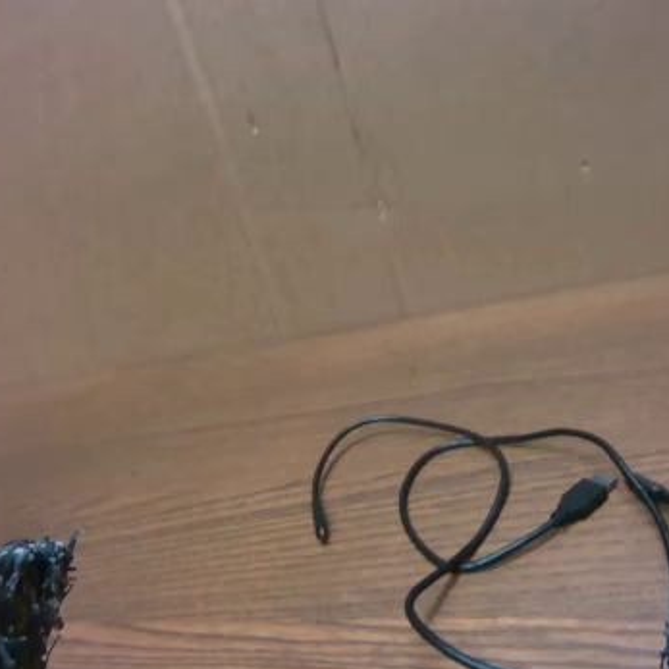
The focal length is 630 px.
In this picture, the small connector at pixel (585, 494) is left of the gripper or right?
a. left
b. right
b.
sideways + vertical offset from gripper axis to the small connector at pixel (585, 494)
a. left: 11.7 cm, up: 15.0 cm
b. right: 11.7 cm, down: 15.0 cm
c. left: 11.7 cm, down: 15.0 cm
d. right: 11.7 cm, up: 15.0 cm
b.
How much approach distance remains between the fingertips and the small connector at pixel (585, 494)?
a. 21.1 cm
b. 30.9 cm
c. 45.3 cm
a.
